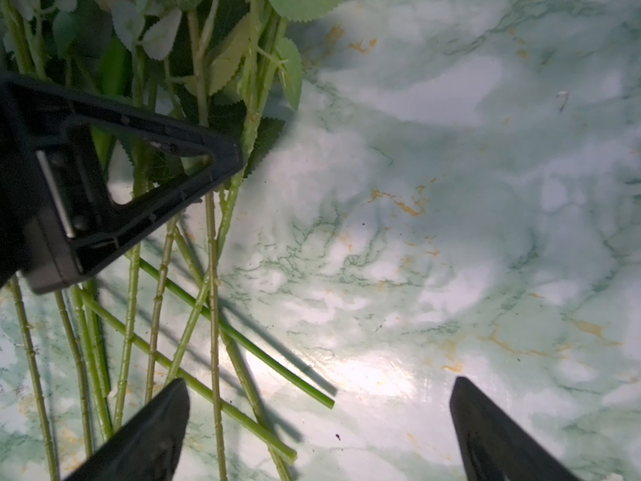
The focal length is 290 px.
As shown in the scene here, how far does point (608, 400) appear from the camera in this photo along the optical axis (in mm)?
145

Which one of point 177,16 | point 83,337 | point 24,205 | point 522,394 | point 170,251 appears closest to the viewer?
point 24,205

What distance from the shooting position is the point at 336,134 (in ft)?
0.516

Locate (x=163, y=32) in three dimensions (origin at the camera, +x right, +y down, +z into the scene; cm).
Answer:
(-7.2, -8.9, 12.7)

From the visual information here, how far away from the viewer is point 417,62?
0.146 meters

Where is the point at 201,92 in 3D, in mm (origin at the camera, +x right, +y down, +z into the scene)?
(-57, -66, 133)

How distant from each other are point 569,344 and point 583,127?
95 mm

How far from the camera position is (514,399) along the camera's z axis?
0.503 ft

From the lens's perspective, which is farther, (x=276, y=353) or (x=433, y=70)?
(x=276, y=353)

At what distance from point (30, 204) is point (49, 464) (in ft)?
0.785

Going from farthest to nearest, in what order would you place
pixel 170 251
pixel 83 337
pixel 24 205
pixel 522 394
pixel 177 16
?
pixel 83 337, pixel 170 251, pixel 522 394, pixel 177 16, pixel 24 205

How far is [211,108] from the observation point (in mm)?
141

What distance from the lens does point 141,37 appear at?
0.132m

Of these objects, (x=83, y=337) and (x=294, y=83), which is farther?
(x=83, y=337)

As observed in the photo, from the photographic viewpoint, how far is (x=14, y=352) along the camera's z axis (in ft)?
0.730

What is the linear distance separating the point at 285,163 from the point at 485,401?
13.3 centimetres

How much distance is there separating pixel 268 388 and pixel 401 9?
21.0 centimetres

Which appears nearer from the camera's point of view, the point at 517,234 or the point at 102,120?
the point at 102,120

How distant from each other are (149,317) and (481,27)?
9.61 inches

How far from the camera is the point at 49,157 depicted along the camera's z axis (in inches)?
3.64

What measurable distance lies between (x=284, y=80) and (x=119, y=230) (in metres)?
0.094

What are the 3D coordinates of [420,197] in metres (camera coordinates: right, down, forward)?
(0.052, -0.021, 0.152)

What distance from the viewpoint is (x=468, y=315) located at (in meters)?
0.153
